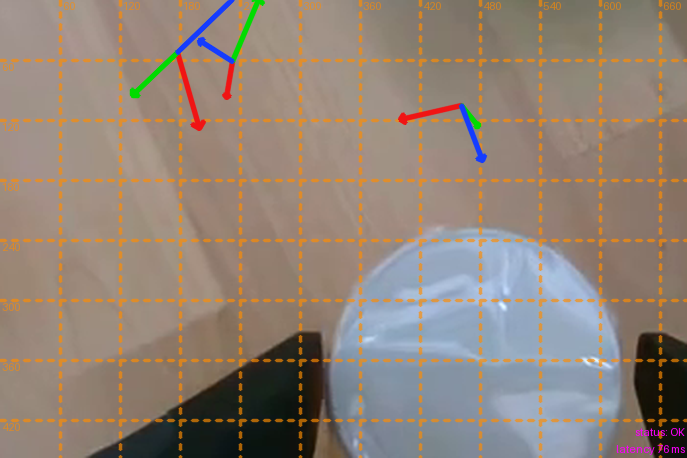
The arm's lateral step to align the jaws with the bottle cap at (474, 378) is 0.2 in to the left.
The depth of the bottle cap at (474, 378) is 3.8 in.
